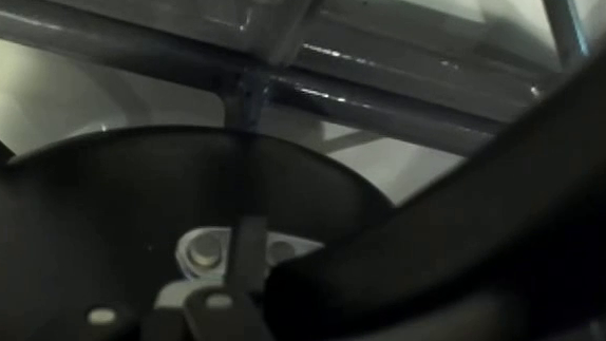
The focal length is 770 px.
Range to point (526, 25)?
28.9 centimeters

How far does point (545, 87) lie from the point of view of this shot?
27.7 centimeters

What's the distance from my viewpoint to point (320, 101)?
26.2 centimeters

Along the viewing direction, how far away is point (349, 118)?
27.1 centimeters

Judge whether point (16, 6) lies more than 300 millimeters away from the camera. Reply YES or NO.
NO

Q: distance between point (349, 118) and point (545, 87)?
6.6 centimeters

